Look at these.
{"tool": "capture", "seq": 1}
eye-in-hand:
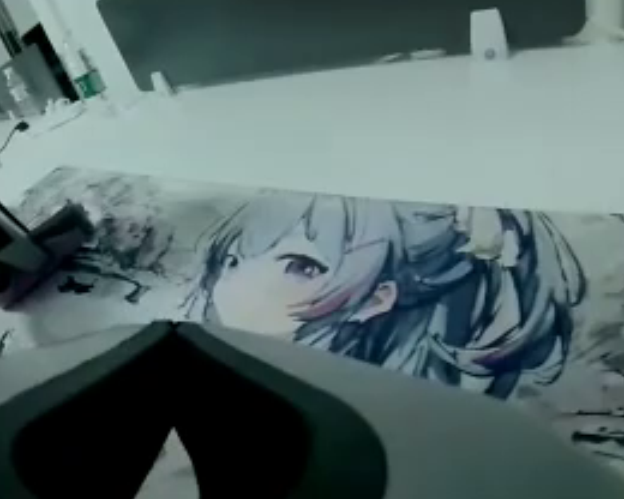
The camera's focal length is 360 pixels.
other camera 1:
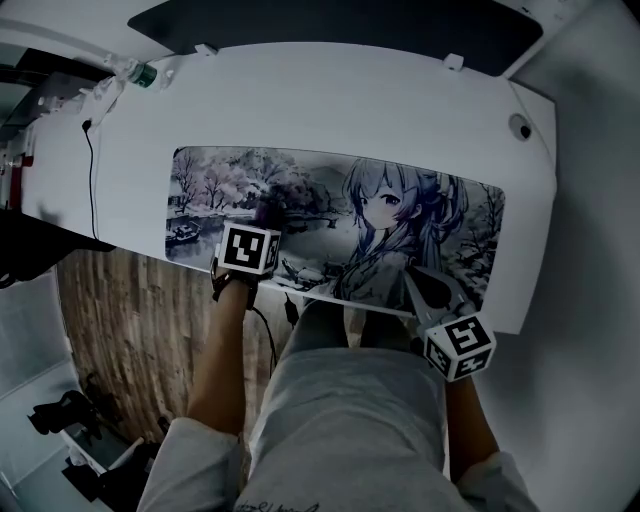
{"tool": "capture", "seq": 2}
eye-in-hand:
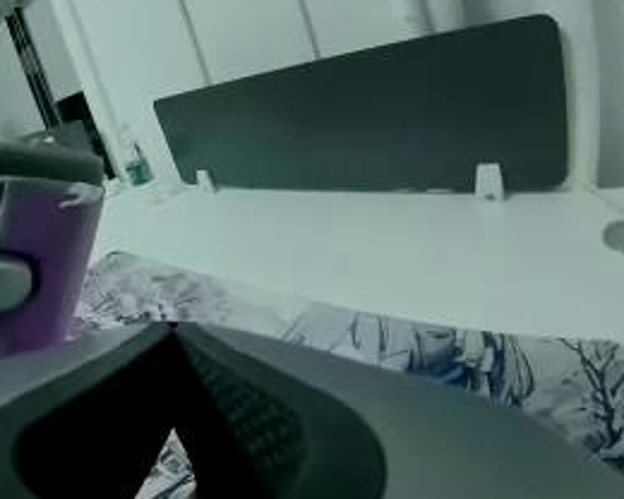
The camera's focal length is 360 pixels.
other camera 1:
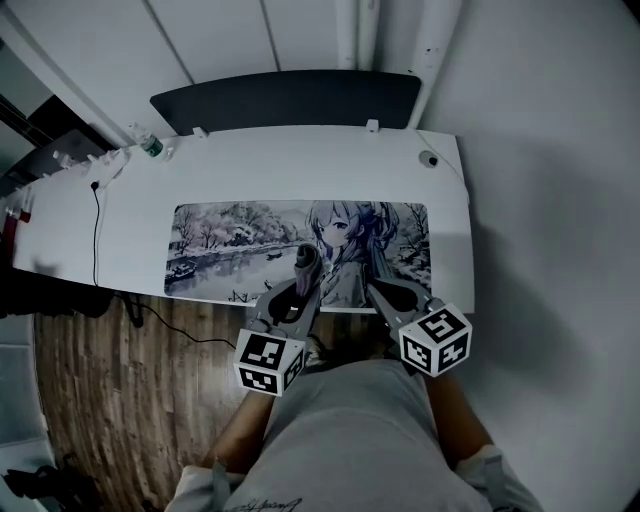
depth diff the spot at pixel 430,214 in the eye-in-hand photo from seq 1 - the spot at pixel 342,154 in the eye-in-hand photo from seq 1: -8.1 cm.
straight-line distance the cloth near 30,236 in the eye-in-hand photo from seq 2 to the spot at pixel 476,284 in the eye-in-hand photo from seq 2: 45.0 cm.
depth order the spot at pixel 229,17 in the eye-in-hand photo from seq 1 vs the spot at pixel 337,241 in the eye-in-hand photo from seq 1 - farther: The spot at pixel 229,17 in the eye-in-hand photo from seq 1.
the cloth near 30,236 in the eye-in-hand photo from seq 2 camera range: 13.2 cm.
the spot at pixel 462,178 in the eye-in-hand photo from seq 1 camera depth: 28.1 cm.
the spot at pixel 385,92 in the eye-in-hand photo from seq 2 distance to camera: 54.3 cm.
